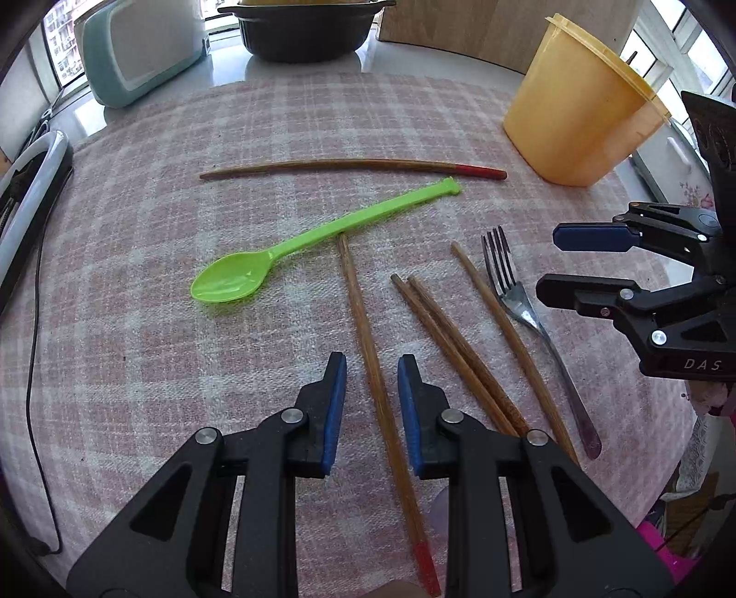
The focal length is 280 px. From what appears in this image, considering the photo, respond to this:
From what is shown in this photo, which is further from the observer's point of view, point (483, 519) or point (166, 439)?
point (166, 439)

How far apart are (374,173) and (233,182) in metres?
0.091

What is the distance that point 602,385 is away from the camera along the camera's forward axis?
148 mm

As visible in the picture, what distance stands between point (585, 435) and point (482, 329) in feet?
0.379

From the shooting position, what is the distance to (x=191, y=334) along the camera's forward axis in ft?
0.394

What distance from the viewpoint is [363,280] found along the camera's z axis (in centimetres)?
14.6

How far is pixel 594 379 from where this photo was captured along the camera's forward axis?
5.84 inches

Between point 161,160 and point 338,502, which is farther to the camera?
point 161,160

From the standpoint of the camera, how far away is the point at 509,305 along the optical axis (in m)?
0.155

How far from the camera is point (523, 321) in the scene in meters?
0.153

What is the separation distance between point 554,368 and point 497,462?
0.118 meters

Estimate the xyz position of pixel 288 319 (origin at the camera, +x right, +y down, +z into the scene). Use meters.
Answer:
(-0.039, 0.013, 0.132)

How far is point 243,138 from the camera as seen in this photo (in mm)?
170

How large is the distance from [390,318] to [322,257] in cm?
4.7

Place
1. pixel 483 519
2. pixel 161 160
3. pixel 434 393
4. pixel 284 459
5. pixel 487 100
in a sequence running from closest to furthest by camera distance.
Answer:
pixel 483 519
pixel 284 459
pixel 434 393
pixel 161 160
pixel 487 100

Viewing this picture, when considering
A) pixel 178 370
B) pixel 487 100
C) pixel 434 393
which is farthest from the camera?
pixel 487 100

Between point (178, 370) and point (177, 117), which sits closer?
point (178, 370)

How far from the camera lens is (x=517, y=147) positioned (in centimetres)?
21.7

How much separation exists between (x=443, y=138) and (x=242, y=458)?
240 millimetres

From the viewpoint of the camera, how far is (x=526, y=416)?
133mm

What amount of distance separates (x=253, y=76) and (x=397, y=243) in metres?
0.237

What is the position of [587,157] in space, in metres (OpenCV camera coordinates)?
(0.188, -0.116, 0.169)

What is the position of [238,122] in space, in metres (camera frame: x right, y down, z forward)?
(-0.102, -0.132, 0.176)
